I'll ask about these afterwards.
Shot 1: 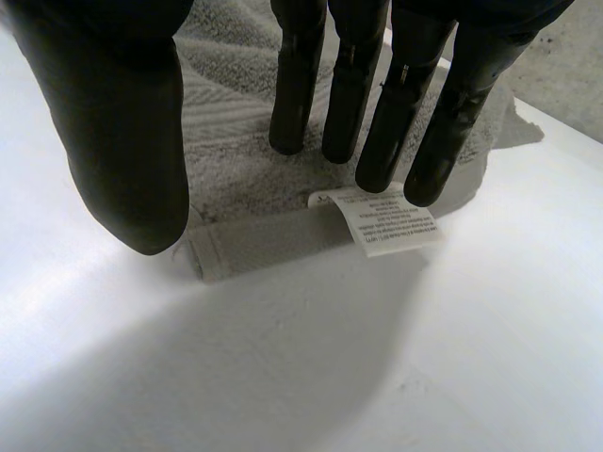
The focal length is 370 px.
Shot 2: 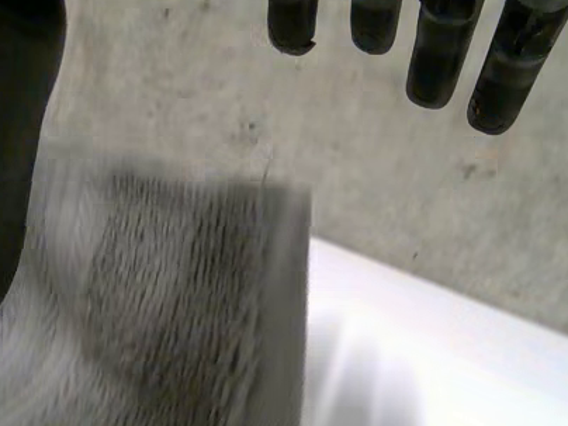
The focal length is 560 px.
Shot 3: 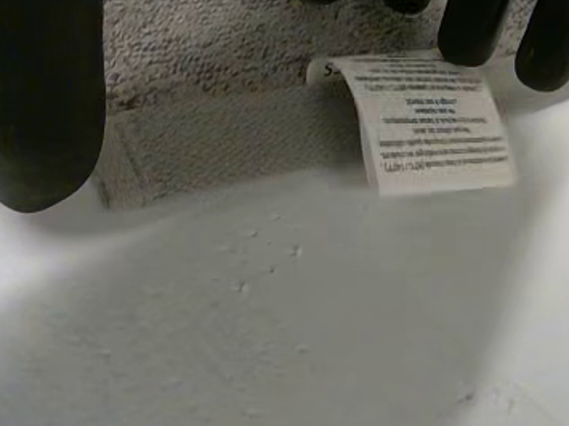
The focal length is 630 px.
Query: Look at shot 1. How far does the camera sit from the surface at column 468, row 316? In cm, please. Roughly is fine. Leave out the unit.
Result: 15
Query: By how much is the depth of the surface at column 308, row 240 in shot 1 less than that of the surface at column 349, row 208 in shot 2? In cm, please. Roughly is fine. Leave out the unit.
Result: 37
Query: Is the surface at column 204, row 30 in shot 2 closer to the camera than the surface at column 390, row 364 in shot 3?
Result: No.
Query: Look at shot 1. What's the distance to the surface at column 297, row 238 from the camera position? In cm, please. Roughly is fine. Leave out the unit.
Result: 15
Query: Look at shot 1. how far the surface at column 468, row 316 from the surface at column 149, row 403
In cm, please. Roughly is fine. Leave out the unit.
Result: 12
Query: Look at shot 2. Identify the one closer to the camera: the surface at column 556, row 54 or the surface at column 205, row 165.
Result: surface at column 556, row 54
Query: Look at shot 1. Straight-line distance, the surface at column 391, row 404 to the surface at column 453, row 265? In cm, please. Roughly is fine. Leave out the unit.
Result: 8
